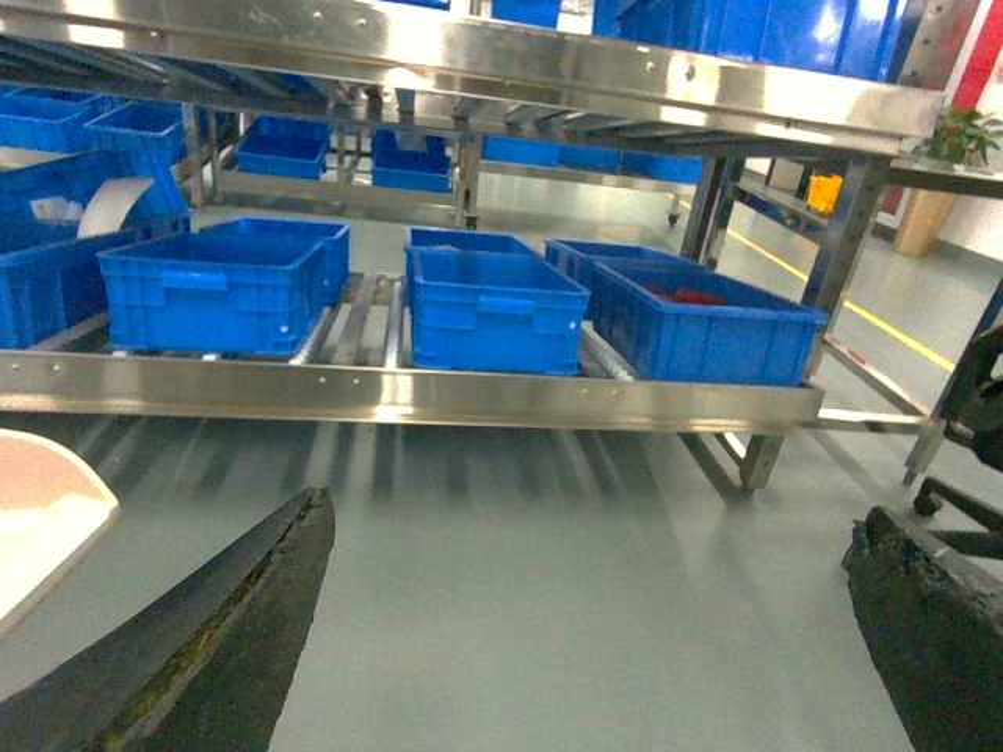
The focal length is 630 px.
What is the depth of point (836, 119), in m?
1.046
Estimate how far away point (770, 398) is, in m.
1.264
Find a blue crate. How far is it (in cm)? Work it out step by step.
Pixel: (489, 312)
Opposite edges: (413, 307), (582, 315)
Span in the image = √((582 − 413)² + (315 − 307)²) = 169 px
Actual span ≈ 30.9 cm
Depth = focal length × actual span ÷ span in the image = 630 × 30.9 ÷ 169 = 115.2 cm
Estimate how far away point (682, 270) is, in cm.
161.2
